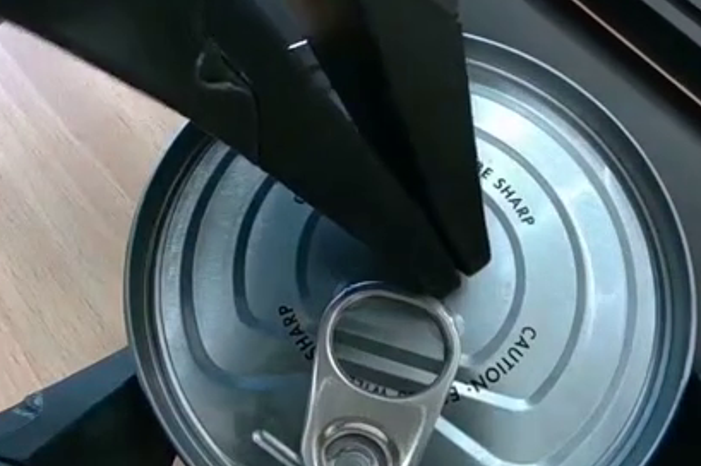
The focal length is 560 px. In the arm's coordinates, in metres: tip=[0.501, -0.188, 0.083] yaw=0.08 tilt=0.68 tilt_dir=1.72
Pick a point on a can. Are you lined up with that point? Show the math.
Can: at (573, 310)
Spot straight below the gripper: (407, 354)
Offset right in the image ≈ 0.025 m
Offset up in the image ≈ 0.004 m
Image right, in the arm's axes = (cos(yaw), sin(yaw)) = (cos(0.08), sin(0.08)) = (0.997, 0.080)
Image up, in the arm's axes = (-sin(yaw), cos(yaw)) = (-0.080, 0.997)
Move = offset right × image right + offset up × image up = 0.025 × (0.997, 0.080) + 0.004 × (-0.080, 0.997) = (0.025, 0.006) m
Goal = tip + move = (0.501, -0.188) + (0.025, 0.006) = (0.526, -0.182) m
Distance to move = √(0.025² + 0.006²) = 0.026 m
Lined up (within 0.02 m)? 0.026 ≥ 0.02, so no
